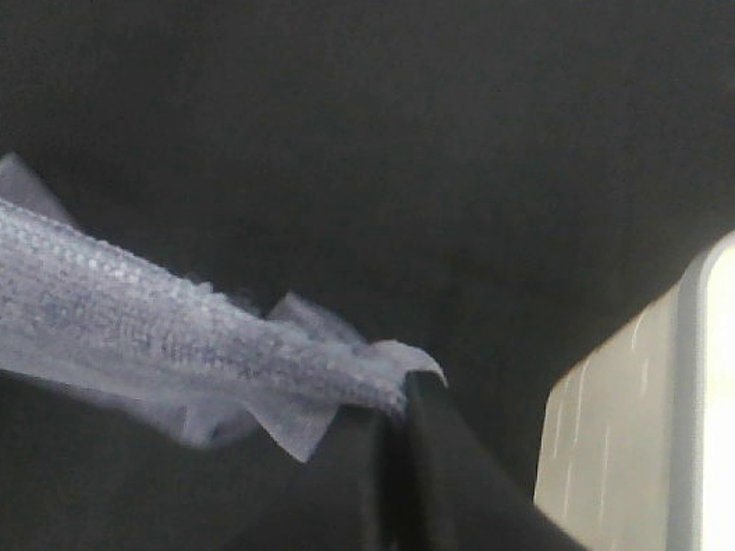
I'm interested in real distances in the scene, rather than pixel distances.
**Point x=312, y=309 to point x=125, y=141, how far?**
Straight line: 7.5 in.

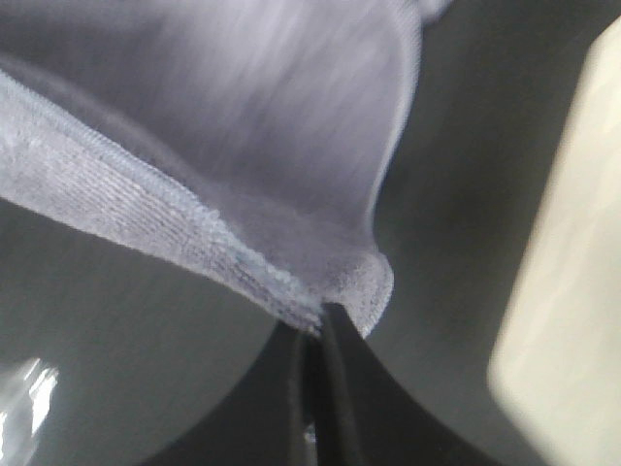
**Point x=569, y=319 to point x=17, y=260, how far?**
Straight line: 15.6 in.

